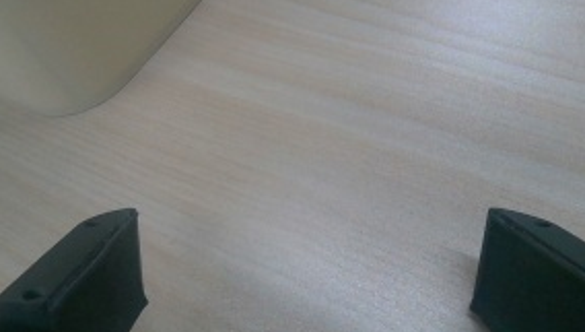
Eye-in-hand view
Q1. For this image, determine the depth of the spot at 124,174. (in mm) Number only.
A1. 141

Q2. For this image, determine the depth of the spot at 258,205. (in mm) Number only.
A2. 127

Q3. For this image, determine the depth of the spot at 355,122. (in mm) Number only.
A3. 137

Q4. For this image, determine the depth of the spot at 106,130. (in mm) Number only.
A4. 151

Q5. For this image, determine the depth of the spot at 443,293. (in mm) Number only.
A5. 107

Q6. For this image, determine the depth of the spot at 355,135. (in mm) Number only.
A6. 134

